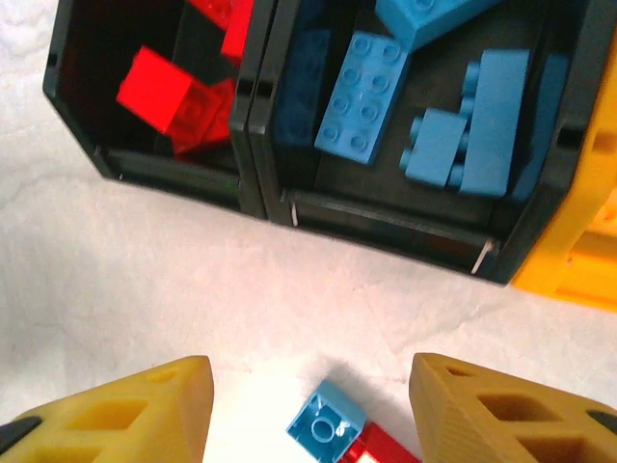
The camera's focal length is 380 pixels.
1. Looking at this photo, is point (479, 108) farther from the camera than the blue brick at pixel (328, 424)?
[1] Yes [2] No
2
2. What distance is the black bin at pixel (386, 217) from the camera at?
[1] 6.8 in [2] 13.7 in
1
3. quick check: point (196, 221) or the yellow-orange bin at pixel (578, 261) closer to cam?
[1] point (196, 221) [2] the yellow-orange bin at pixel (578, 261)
2
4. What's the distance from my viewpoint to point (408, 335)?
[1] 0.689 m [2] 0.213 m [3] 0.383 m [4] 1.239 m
2
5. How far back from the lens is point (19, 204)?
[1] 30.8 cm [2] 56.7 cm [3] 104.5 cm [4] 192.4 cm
1
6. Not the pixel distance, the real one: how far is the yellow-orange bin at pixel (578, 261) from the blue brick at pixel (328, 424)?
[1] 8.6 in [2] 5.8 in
2
